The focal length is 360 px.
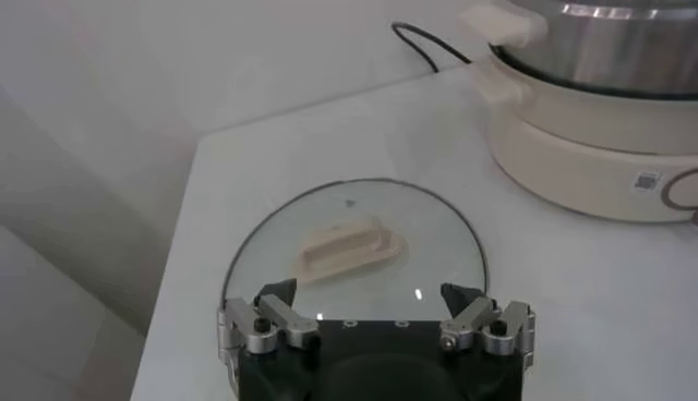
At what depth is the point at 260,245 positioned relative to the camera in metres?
0.42

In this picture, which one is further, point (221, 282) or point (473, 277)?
point (221, 282)

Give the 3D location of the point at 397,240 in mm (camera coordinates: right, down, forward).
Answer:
(47, 38, 364)

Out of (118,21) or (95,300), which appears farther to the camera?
(95,300)

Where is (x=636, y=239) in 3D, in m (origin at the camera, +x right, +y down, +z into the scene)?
(0.284, 0.037, 0.354)

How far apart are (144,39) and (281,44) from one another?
7.99 inches

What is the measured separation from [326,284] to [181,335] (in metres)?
0.16

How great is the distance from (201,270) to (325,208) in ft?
0.54

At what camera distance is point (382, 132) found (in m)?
0.56

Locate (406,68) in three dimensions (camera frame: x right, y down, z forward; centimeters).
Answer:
(10.1, -24.5, 65.4)

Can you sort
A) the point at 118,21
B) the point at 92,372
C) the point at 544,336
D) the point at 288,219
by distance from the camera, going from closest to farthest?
the point at 544,336, the point at 288,219, the point at 118,21, the point at 92,372

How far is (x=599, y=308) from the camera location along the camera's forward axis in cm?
31.3

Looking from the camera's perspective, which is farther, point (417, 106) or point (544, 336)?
point (417, 106)

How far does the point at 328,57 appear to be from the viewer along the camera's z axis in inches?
23.98

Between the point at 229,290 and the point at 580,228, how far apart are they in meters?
0.38

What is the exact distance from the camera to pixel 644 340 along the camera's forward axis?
0.949 feet

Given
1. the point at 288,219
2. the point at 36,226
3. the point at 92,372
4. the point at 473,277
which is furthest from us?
the point at 36,226

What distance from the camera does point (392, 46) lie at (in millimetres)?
622

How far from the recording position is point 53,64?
52.5 centimetres

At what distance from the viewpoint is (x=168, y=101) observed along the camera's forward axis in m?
0.60

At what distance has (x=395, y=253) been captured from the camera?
1.171ft

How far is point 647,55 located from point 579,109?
60mm

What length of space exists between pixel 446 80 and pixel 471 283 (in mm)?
428
